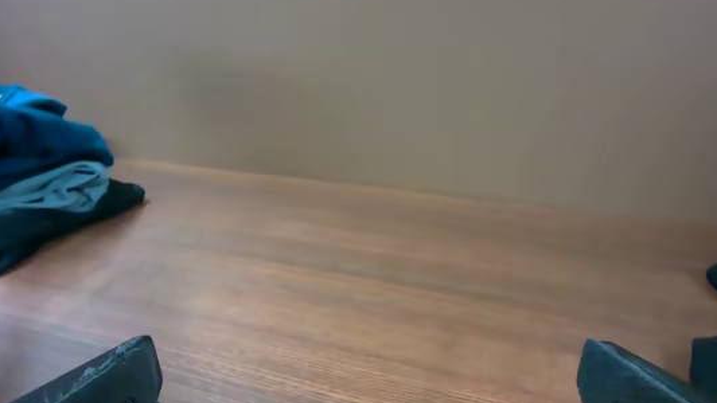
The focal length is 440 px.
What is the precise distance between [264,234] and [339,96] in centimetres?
22.3

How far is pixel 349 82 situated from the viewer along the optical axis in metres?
0.603

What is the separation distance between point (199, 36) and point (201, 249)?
33.0 centimetres

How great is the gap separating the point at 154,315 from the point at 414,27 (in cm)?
43.4

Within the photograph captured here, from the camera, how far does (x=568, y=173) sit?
563 mm

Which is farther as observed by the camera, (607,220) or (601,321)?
(607,220)

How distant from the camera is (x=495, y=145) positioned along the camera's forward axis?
22.73 inches

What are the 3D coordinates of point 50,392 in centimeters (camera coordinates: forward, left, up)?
(6.9, 4.7, -2.9)

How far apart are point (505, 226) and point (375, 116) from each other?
231mm

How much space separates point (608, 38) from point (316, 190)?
1.382 feet

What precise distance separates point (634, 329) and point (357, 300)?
24.6cm

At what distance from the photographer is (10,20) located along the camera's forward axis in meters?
0.741

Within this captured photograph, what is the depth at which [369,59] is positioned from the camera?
1.901 feet

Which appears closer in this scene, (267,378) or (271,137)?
(267,378)

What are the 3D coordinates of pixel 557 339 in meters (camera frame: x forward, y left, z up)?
(0.359, -0.168, -0.116)

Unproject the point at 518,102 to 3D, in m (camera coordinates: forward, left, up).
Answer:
(0.544, -0.204, 0.126)

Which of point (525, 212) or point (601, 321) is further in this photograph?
point (525, 212)

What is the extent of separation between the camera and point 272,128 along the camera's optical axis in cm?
67.3

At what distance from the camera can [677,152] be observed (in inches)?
20.08

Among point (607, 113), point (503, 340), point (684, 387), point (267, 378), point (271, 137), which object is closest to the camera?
point (684, 387)

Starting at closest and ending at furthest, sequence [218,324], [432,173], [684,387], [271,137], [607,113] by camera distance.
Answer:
1. [684,387]
2. [218,324]
3. [607,113]
4. [432,173]
5. [271,137]

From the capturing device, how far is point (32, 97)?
1.704 feet

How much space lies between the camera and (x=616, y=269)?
44.9 centimetres
